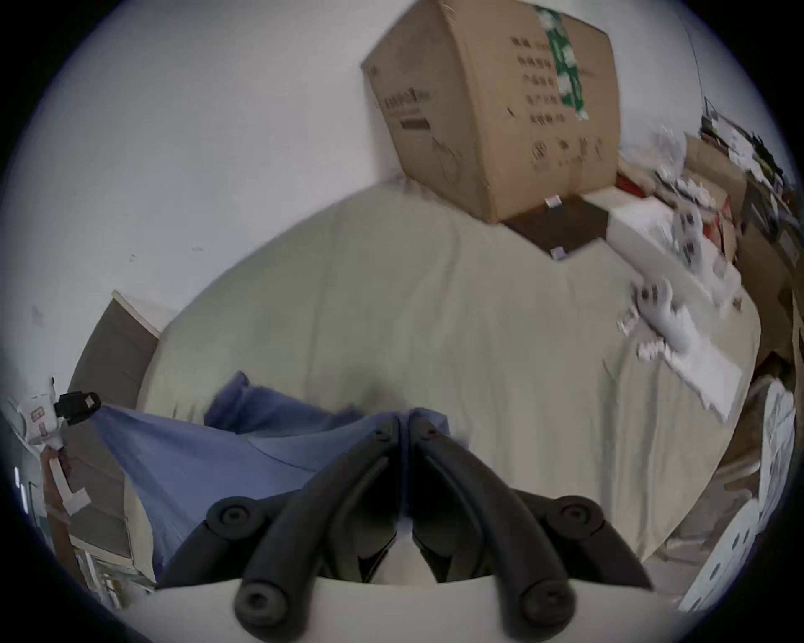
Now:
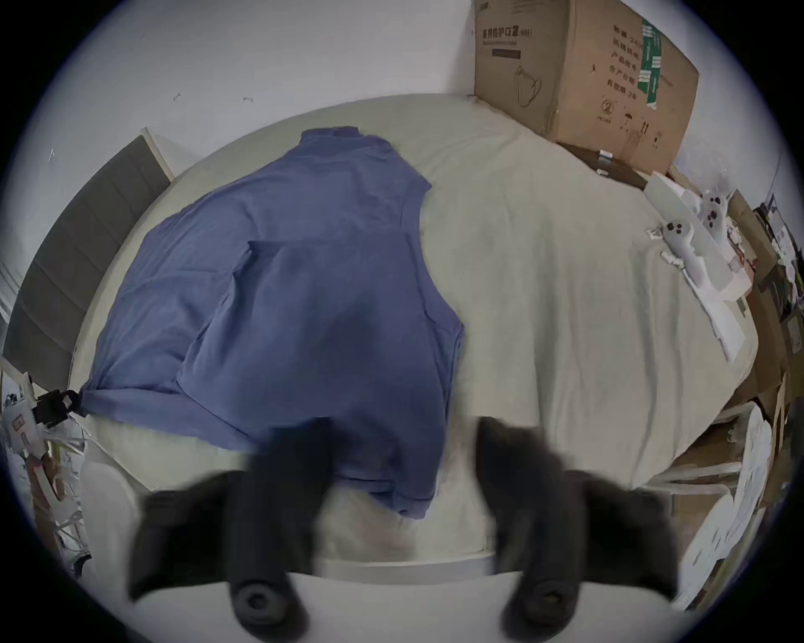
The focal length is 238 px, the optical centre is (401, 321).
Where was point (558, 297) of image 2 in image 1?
hidden
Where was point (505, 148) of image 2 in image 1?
[450, 283]
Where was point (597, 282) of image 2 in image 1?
[557, 459]
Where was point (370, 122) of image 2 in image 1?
[314, 276]
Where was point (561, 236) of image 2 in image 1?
[520, 419]
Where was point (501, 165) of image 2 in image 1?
[450, 325]
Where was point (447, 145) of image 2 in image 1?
[393, 310]
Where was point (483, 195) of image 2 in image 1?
[440, 395]
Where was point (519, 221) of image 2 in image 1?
[478, 421]
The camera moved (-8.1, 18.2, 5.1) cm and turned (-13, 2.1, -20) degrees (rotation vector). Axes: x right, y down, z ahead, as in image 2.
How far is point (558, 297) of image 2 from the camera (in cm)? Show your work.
Match in image 1: hidden, so can't triangulate
Depth by eye: about 17.0 cm
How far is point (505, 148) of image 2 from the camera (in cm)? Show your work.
Match in image 1: (450, 283)
Lens distortion: too large to triangulate
Depth by eye: about 31.6 cm
